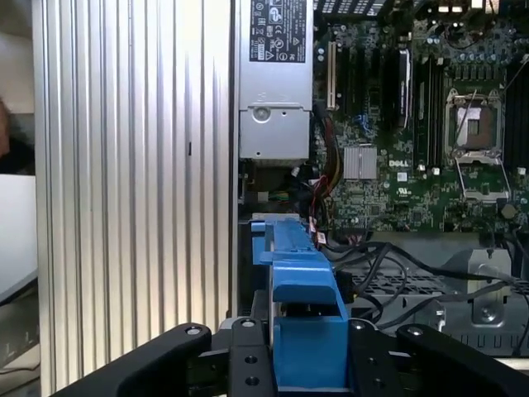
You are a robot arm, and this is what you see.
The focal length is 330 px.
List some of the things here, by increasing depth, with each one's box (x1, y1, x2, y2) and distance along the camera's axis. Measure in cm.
black cable: [378, 280, 508, 329], 33.9 cm
black cable: [358, 294, 384, 324], 37.0 cm
black cable: [312, 101, 339, 189], 37.8 cm
black cable: [392, 245, 498, 281], 39.9 cm
black cable: [322, 244, 359, 255], 44.5 cm
green motherboard: [317, 21, 529, 232], 44.7 cm
black cable: [331, 247, 382, 271], 45.6 cm

